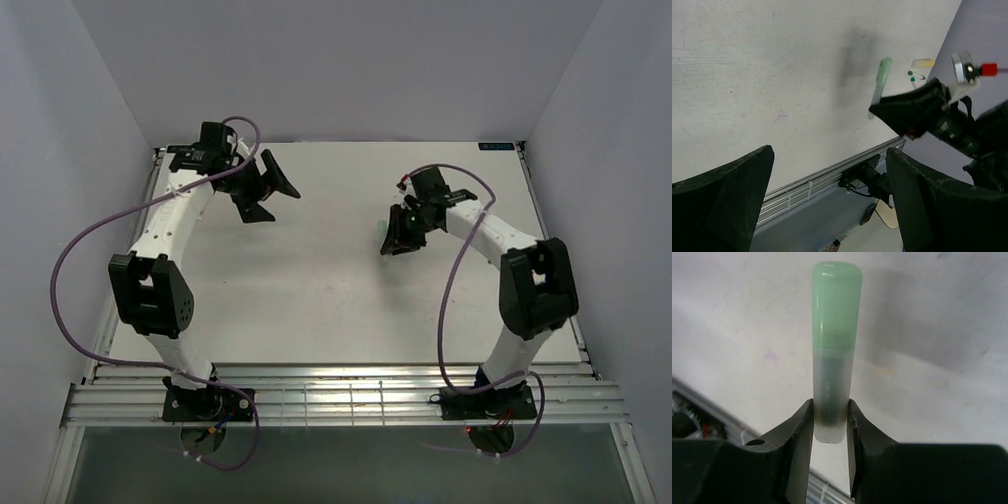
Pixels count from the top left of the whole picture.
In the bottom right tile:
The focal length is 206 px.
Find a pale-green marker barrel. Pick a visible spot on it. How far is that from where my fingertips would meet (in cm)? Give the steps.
Where the fingertips would meet: at (831, 404), depth ≈ 14.9 cm
Pale-green marker barrel: at (832, 383), depth ≈ 12.1 cm
Ahead = object depth - fingertip depth = 12.1 - 14.9 = -2.8 cm
Right of the fingertips ≈ 0.2 cm
Down from the fingertips ≈ -1.5 cm
Total distance = sqrt(ahead^2 + right^2 + down^2) = sqrt((-2.8)^2 + 0.2^2 + (-1.5)^2) = 3.2 cm
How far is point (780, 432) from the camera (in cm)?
8.8
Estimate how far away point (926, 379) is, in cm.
18.9
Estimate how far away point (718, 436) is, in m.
0.501
